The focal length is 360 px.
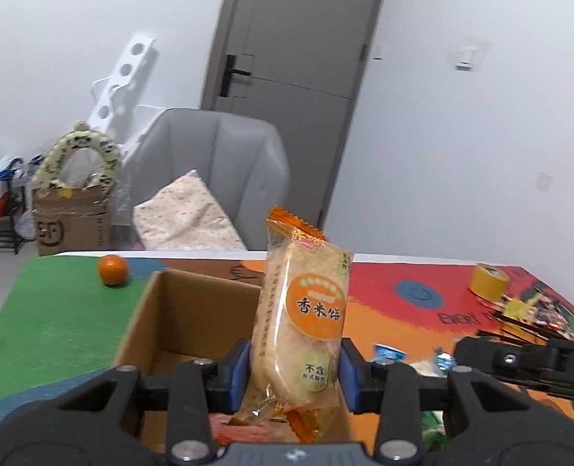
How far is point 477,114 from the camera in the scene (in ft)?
3.750

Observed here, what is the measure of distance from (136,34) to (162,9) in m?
0.184

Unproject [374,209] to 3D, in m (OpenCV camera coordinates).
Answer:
(0.446, -0.122, 1.787)

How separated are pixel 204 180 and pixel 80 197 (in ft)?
2.640

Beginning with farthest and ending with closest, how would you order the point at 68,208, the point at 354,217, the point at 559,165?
1. the point at 354,217
2. the point at 68,208
3. the point at 559,165

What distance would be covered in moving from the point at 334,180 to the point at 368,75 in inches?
27.57

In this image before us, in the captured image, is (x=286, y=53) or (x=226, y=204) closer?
(x=226, y=204)

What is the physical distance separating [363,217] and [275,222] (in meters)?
1.762

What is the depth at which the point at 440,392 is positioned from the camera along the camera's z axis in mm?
88

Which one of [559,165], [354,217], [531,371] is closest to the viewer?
[531,371]

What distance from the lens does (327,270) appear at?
0.152 meters

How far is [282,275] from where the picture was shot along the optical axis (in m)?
0.145

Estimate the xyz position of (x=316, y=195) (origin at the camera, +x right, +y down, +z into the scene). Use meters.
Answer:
(0.186, -0.241, 2.242)

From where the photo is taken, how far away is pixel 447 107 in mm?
1299

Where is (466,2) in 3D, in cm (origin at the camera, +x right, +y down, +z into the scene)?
(74.9, -100.8, 113.5)

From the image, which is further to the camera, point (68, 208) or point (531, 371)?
point (68, 208)

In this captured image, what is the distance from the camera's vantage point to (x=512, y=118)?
0.990 m

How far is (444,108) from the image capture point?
1.318 metres

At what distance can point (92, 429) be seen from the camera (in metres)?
0.057

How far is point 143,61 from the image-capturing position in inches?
61.89

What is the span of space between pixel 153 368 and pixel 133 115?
5.543ft

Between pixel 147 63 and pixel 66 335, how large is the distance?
5.512ft

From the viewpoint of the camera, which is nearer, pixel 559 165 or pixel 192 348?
pixel 192 348
